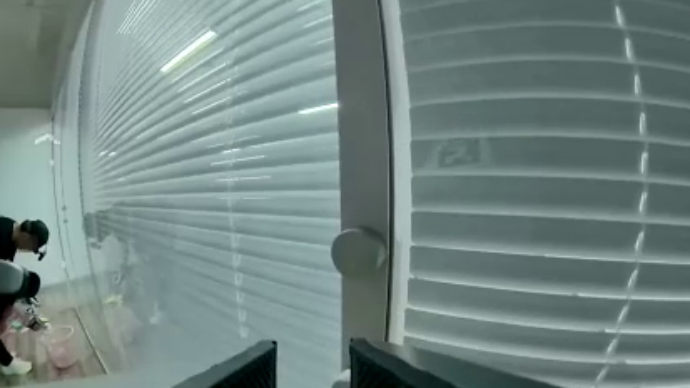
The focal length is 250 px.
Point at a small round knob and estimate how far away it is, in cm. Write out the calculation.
Pixel: (355, 253)
Edge pixels: (331, 253), (386, 253)
Span in the image = 386 − 331 = 55 px
Actual span ≈ 3.4 cm
Distance = focal length × actual span / span in the image = 250 × 3.4 / 55 = 15.5 cm
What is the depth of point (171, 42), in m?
0.32
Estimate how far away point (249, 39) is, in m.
0.23
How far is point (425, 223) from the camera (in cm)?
15.2
